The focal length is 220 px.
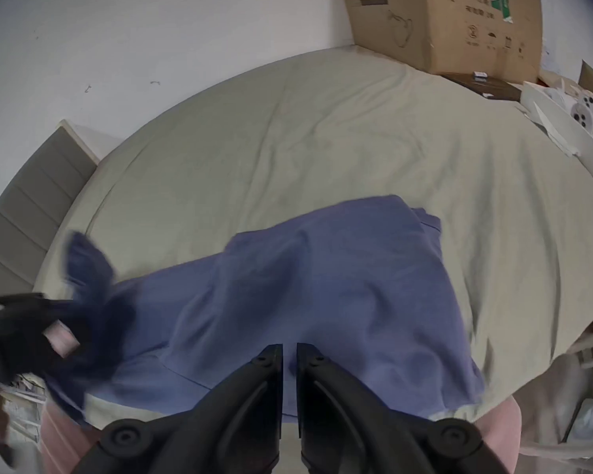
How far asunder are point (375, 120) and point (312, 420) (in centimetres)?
36.5

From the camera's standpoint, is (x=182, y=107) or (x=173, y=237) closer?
(x=173, y=237)

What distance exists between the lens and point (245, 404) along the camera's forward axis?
0.188 feet

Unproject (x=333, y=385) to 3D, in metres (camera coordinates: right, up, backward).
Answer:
(0.014, -0.052, -0.068)

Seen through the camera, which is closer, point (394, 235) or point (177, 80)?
point (394, 235)

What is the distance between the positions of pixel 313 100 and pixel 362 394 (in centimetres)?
47.4

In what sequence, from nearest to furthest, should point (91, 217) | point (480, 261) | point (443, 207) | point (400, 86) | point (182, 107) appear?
point (480, 261) < point (443, 207) < point (400, 86) < point (91, 217) < point (182, 107)

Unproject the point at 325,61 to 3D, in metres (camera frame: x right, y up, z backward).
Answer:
(0.102, 0.595, -0.609)

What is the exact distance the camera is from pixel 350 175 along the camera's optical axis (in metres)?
0.249

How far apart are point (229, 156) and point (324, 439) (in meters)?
0.374

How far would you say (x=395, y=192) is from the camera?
0.220 metres

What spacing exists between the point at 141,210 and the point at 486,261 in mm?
494

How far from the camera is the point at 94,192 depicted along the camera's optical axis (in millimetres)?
574

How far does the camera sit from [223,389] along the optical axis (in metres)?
0.062

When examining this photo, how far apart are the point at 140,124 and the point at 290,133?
3.503ft

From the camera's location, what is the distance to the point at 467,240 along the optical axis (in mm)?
168

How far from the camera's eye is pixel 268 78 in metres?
0.612

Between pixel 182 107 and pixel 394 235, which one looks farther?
pixel 182 107

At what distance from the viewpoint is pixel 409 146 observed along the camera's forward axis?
0.842ft

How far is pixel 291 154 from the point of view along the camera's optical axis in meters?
0.300

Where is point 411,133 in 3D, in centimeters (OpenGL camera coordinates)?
(16.3, 14.9, -27.2)

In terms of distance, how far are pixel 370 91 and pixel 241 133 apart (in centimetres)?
26.7

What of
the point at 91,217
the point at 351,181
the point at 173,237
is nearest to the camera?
the point at 351,181
